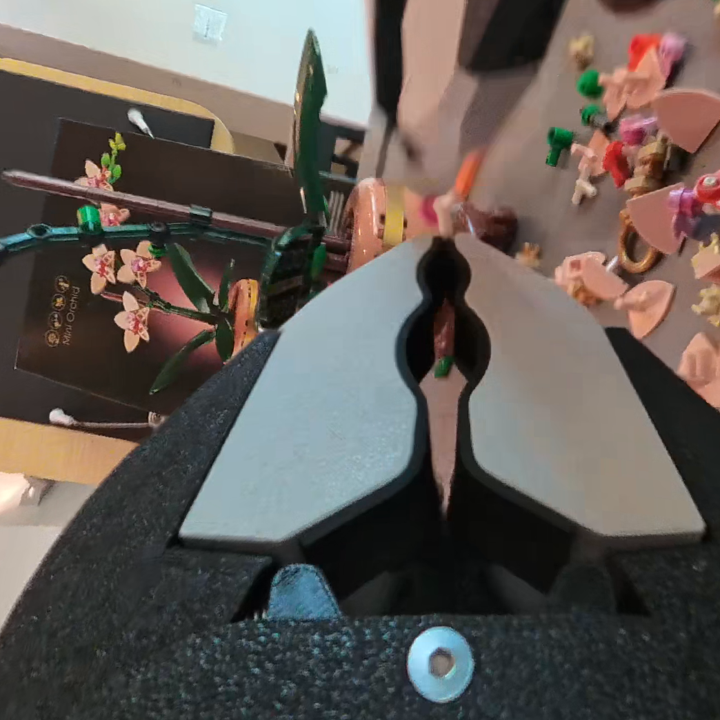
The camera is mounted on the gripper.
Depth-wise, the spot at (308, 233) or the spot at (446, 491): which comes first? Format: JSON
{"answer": "spot at (308, 233)"}
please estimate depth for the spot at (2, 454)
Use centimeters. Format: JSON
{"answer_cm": 54.6}
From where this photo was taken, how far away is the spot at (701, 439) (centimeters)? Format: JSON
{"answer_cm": 7.1}
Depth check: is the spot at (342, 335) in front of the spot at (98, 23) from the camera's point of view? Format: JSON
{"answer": true}
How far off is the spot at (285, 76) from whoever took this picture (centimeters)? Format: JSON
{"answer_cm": 448.5}
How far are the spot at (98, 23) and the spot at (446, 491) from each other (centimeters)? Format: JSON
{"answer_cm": 512.6}
